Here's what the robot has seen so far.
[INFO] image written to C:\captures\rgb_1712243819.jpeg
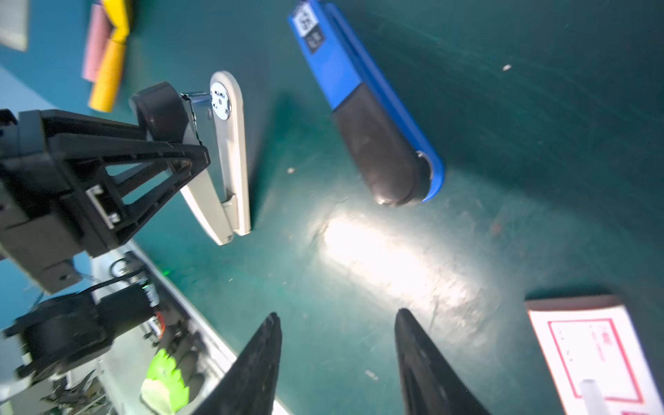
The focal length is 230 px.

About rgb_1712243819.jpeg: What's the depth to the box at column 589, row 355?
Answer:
about 0.125 metres
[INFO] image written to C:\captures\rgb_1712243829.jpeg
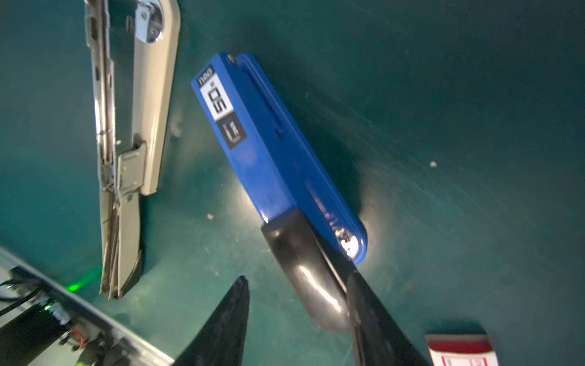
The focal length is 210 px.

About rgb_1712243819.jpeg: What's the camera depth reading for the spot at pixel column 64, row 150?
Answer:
about 0.110 metres
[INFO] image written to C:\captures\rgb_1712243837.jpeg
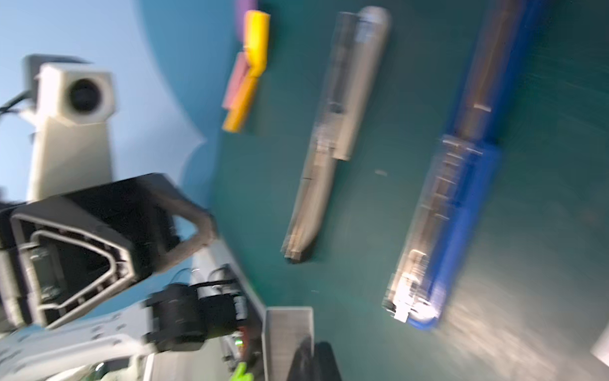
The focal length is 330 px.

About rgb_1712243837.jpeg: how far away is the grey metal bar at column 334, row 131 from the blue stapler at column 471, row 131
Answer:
about 0.159 metres
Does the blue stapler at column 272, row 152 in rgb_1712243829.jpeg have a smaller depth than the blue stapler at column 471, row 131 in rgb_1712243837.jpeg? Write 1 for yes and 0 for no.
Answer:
1
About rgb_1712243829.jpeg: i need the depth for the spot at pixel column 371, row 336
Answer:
about 0.067 metres
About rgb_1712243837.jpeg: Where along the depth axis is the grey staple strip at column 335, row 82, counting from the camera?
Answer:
about 0.348 metres
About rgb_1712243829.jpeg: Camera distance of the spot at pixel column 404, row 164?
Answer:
about 0.123 metres
